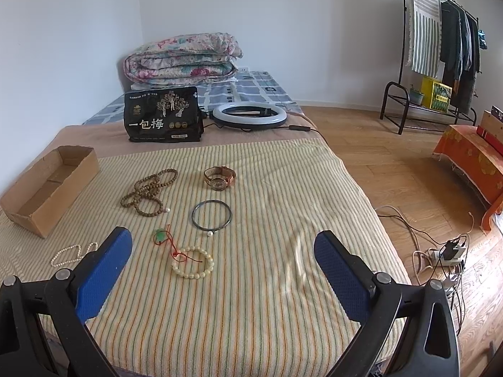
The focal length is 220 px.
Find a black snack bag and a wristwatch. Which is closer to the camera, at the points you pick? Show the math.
Black snack bag: pixel (156, 115), depth ≈ 61.0 cm
Wristwatch: pixel (220, 178), depth ≈ 42.8 cm
Compare the depths: 42.8 < 61.0
Closer to the camera: wristwatch
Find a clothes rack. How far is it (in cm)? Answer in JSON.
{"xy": [403, 102], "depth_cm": 128.1}
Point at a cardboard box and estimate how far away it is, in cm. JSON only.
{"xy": [45, 191], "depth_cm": 43.2}
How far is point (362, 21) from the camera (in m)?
1.341
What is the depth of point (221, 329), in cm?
21.2
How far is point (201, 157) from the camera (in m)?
0.540
